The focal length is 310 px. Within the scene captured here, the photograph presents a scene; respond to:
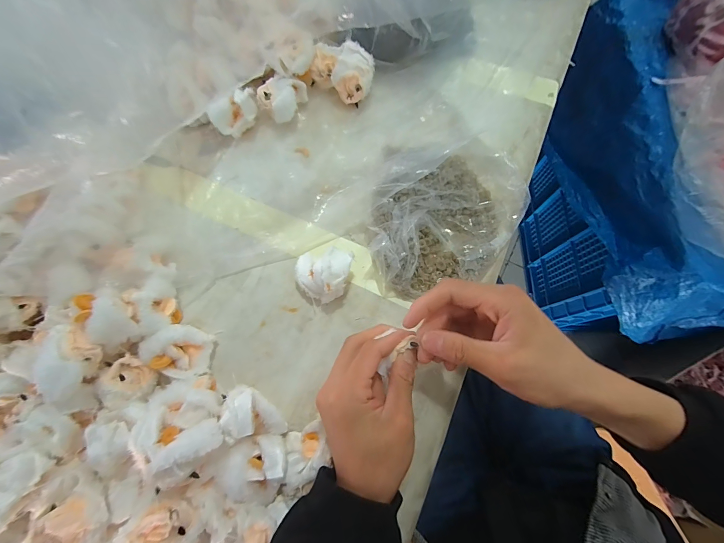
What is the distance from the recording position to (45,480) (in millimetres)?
231

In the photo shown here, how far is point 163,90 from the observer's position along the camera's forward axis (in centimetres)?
36.6

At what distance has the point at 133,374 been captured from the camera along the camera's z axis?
29.0 cm

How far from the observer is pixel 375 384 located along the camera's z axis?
0.906ft

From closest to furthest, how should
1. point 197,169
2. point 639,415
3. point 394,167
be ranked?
point 639,415 → point 394,167 → point 197,169

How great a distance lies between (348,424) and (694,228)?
2.220ft

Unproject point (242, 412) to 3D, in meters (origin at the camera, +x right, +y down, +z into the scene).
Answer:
(-0.097, 0.114, 0.253)

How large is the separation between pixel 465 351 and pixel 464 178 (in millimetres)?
216

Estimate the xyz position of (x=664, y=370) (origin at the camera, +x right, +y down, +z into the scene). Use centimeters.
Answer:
(80.8, 26.4, 83.5)

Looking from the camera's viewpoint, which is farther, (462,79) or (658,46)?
(658,46)

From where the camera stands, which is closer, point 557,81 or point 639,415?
point 639,415

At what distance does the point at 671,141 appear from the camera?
0.575 m

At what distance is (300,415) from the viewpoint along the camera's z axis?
29.6 centimetres

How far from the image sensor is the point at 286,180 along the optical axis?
0.379 m

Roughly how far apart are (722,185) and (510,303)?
60.5cm

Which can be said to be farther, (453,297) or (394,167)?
(394,167)

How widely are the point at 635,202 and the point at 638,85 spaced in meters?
0.240

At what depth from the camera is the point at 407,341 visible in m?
0.267

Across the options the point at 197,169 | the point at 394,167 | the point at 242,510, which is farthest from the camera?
the point at 197,169

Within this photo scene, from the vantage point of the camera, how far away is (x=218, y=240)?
1.184 feet

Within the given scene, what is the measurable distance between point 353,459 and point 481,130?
1.261 feet

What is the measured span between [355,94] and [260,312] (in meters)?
0.295

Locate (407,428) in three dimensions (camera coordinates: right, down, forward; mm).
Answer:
(34, 119, 238)
